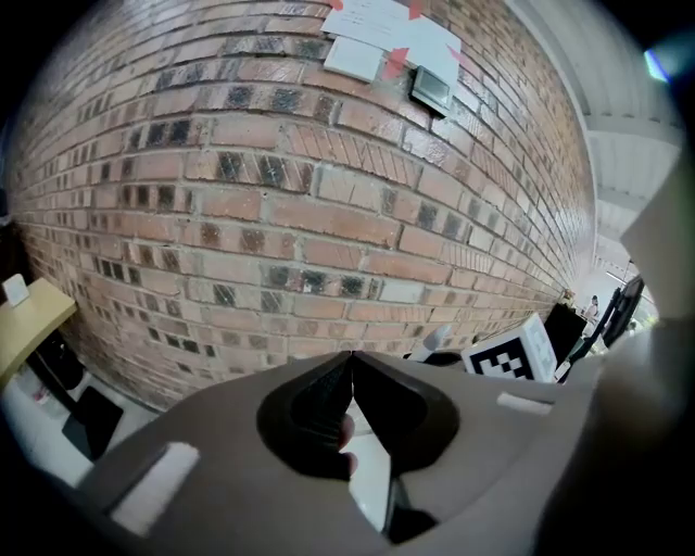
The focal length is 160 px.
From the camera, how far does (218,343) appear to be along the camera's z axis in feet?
1.07

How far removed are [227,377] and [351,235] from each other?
531 millimetres

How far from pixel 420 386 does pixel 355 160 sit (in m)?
0.30

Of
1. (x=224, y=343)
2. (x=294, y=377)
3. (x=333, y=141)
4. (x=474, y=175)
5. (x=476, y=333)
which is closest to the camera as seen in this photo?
(x=294, y=377)

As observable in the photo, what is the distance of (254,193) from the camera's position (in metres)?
0.23

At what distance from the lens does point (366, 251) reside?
0.31 meters

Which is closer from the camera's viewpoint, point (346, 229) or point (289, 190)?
point (289, 190)

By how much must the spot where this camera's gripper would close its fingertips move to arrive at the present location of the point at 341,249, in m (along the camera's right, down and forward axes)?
(-0.021, -0.103, 0.192)

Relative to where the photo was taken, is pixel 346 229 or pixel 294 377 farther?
pixel 346 229

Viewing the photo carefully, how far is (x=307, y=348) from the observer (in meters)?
0.39

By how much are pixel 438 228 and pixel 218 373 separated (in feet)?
2.28

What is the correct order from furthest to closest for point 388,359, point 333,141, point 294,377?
point 333,141 > point 388,359 > point 294,377

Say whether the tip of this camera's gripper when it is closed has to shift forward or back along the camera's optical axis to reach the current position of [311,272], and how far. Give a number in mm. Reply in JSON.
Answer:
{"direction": "forward", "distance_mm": 197}

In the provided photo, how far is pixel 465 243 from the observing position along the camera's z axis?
1.182ft

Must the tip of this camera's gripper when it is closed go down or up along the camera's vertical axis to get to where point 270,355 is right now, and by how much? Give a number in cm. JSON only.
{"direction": "down", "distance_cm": 15.1}

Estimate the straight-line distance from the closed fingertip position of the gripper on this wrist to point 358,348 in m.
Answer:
0.35

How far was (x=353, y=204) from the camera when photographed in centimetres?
27.2

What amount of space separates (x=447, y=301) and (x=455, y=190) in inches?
11.78

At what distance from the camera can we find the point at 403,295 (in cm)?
38.2

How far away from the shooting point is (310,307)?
13.35 inches

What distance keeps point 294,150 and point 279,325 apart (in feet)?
1.12

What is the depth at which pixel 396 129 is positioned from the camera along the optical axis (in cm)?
22.7

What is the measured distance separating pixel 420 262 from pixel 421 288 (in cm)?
7.2

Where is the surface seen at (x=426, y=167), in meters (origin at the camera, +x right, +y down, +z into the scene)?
(0.150, -0.209, 0.265)

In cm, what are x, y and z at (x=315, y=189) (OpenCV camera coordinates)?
(-5.5, -14.3, 24.9)

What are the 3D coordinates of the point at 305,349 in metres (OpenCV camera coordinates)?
(-0.108, 0.185, 0.387)

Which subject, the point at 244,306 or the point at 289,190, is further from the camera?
the point at 244,306
